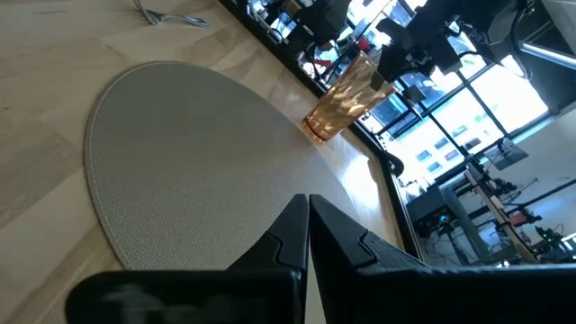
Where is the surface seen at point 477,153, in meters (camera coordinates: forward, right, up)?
(3.639, 2.397, 0.099)

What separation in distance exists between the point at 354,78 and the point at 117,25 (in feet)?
1.13

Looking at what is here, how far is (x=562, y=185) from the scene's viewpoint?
3.26m

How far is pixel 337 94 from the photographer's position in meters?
0.51

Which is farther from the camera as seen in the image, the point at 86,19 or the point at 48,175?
the point at 86,19

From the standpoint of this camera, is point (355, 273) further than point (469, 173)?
No

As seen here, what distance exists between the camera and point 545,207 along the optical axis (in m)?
3.24

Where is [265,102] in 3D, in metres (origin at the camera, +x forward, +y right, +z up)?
(0.486, -0.033, 0.098)

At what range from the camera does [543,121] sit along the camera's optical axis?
3730 millimetres

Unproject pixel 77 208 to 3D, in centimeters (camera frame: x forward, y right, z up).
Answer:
(18.0, -13.0, -2.9)

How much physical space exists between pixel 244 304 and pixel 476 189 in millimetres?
3688

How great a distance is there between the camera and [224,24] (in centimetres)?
57.3

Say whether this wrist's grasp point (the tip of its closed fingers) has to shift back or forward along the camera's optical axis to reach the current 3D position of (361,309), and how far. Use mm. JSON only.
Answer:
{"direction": "back", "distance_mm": 50}

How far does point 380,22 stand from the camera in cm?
44.5

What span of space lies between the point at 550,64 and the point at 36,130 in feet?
16.21

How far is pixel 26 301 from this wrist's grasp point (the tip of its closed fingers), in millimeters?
146

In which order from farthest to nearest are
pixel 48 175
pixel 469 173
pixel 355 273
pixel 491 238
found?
pixel 469 173 > pixel 491 238 > pixel 48 175 > pixel 355 273

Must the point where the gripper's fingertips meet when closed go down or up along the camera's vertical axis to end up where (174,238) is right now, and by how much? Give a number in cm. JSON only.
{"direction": "down", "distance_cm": 3.8}

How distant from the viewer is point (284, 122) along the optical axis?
0.49 m

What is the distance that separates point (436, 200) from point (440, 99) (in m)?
1.51

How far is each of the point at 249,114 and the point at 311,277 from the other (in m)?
0.23

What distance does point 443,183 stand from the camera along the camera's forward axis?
4023mm

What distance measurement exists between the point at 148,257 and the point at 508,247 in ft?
11.12

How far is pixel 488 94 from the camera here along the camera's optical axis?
3.85 meters

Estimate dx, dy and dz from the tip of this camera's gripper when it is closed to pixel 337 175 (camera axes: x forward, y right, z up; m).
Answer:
(0.406, 0.080, -0.005)

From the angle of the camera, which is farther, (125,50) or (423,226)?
(423,226)

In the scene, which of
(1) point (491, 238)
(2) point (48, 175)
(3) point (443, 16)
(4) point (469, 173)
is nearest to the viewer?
(2) point (48, 175)
